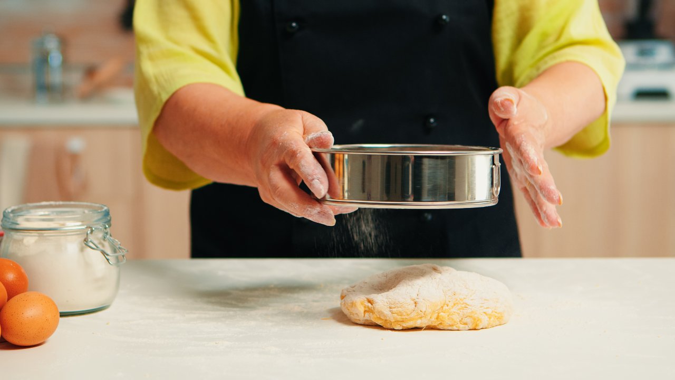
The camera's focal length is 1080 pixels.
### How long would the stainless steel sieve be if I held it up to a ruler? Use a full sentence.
The object referred to as the stainless steel sieve is roughly 7.0 in long.

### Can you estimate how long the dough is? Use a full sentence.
The span of the dough along its longest direction is 7.4 in.

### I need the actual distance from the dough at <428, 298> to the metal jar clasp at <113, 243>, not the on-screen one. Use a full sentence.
In the real scene, the dough at <428, 298> and the metal jar clasp at <113, 243> are separated by 14.5 in, point to point.

